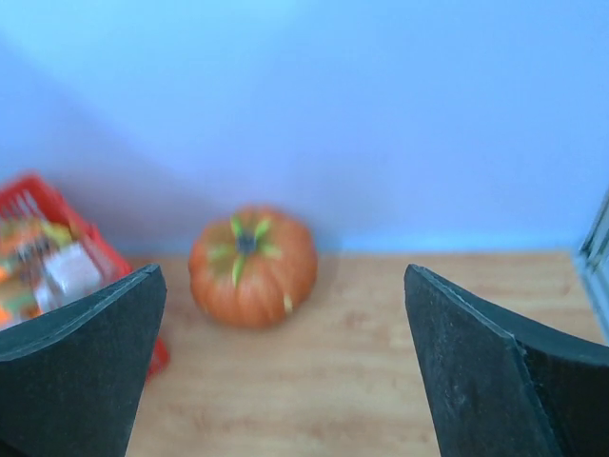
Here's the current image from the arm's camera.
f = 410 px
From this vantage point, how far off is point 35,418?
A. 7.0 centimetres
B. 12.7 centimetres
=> A
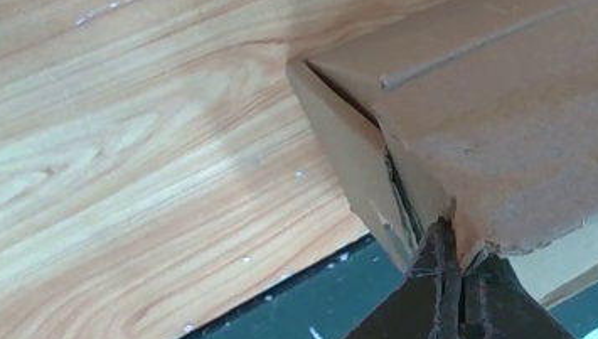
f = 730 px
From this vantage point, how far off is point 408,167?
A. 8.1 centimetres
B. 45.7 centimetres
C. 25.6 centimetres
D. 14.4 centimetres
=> D
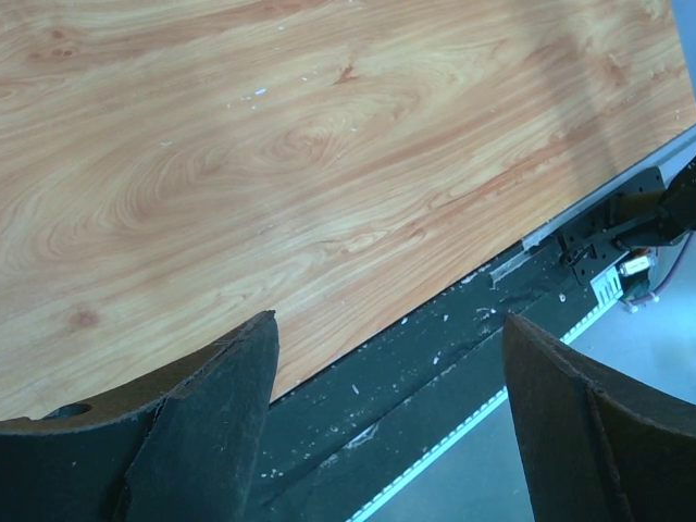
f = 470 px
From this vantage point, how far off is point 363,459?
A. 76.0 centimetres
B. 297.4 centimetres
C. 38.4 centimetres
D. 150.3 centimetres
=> C
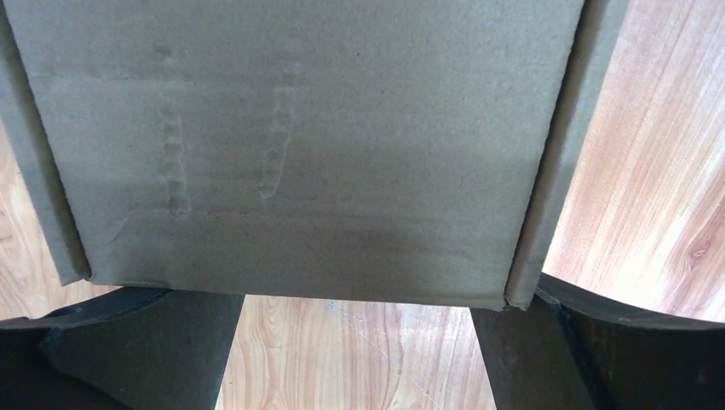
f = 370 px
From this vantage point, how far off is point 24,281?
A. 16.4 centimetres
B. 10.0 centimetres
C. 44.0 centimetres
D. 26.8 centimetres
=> A
